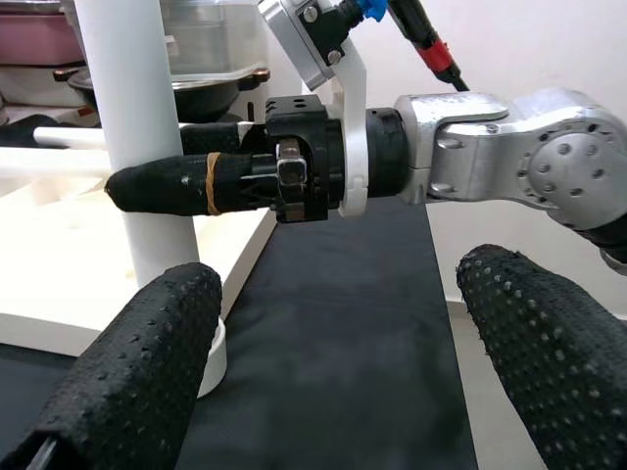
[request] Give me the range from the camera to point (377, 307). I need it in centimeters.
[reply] Around 33.7 cm
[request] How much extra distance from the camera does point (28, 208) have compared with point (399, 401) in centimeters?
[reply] Around 14.4 cm
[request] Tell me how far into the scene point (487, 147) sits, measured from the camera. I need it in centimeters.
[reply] Around 18.7 cm
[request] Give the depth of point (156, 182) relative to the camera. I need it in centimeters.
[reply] Around 18.2 cm
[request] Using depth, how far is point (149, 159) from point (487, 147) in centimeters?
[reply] Around 16.0 cm
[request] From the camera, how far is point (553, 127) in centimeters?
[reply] Around 18.4 cm
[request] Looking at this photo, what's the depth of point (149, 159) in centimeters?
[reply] Around 18.5 cm
